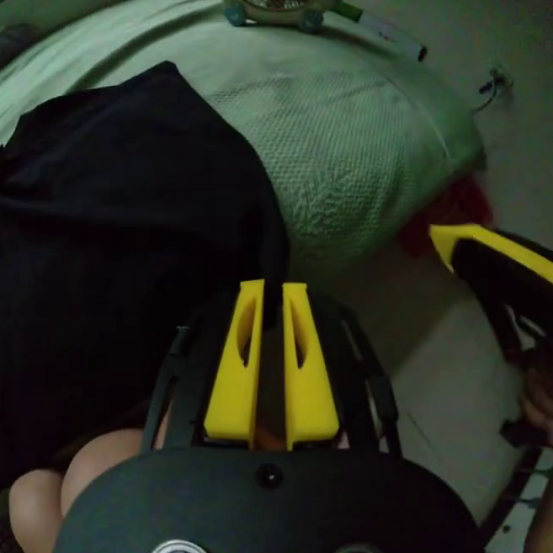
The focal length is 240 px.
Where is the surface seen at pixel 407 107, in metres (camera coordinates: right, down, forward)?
(0.253, -0.335, 0.355)

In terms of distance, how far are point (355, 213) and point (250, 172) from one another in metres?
0.134

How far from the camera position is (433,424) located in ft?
2.832

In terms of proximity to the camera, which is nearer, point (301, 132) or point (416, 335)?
point (301, 132)

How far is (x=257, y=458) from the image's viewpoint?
0.047 metres

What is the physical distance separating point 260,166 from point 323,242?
11.0 centimetres

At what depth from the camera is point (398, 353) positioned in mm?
938

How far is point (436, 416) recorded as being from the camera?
0.879m

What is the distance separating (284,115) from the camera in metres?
0.271

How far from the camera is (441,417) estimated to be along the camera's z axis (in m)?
0.878

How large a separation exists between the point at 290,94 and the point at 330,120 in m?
0.071

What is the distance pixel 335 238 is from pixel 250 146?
0.144 metres

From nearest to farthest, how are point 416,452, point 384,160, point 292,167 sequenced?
point 292,167
point 384,160
point 416,452

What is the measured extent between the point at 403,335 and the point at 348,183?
91.8 centimetres

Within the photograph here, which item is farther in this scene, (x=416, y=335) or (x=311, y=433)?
(x=416, y=335)

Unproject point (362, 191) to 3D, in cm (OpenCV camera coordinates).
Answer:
(10.8, -10.8, 27.8)

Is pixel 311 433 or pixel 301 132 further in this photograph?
pixel 301 132

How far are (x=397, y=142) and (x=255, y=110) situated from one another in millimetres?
223

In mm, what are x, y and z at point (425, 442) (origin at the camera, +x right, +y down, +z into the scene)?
(736, 788, 832)

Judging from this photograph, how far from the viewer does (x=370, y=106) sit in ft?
1.051

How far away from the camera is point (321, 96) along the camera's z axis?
299 millimetres

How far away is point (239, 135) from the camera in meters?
0.247

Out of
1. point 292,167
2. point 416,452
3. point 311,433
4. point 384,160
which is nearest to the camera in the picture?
point 311,433
